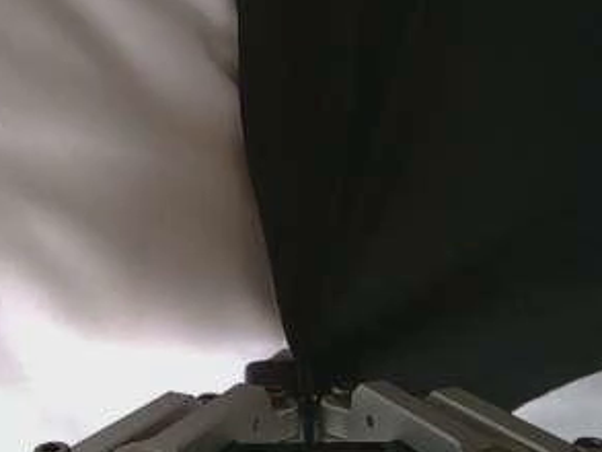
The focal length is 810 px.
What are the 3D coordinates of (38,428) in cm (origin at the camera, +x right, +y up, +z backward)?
(-6.2, -4.8, -19.0)

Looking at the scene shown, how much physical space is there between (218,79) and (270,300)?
6.6 cm

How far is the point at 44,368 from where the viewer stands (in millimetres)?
187

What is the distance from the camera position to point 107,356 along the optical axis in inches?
7.67

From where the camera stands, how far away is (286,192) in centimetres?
23.7

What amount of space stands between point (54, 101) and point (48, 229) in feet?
0.107

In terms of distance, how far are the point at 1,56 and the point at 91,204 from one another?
4.2 cm

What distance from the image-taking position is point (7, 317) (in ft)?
0.594

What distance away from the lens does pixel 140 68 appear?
215 millimetres

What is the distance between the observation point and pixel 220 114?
227 millimetres

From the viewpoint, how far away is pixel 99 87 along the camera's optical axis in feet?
0.672

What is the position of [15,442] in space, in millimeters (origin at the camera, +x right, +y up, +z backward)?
(-67, -51, -188)

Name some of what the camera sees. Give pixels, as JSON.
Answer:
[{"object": "T-shirt", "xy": [537, 33]}]

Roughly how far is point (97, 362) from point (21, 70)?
7.3cm

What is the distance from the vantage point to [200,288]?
204 mm
